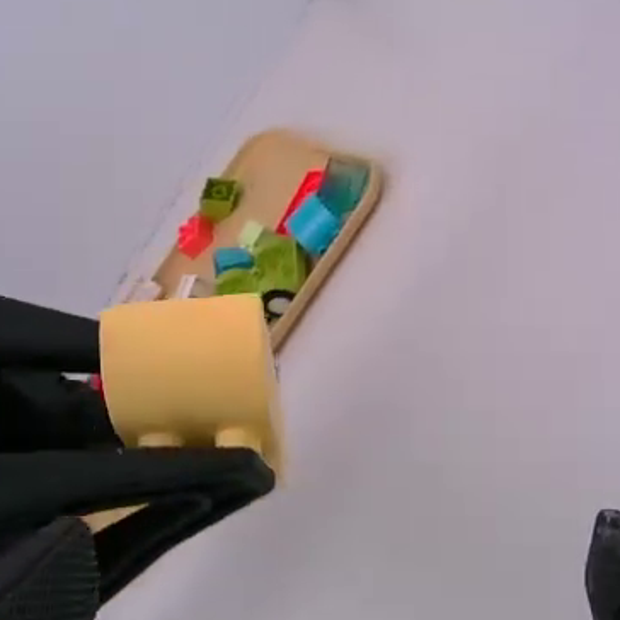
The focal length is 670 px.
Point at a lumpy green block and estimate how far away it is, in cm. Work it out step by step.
Location: (220, 196)
Opposite edges: (212, 220), (225, 180)
Apparent span = √((225 − 212)² + (220 − 180)²) = 42 px
True span ≈ 4.2 cm
Depth = focal length × true span ÷ apparent span = 670 × 4.2 ÷ 42 = 67.0 cm
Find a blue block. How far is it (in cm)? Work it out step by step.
Location: (315, 225)
Opposite edges: (297, 209), (331, 242)
Apparent span = √((331 − 297)² + (242 − 209)²) = 47 px
True span ≈ 3.6 cm
Depth = focal length × true span ÷ apparent span = 670 × 3.6 ÷ 47 = 51.3 cm
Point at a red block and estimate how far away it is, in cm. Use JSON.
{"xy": [198, 230], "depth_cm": 65.9}
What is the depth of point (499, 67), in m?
0.463
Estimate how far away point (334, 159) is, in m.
0.536
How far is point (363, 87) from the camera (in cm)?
59.7
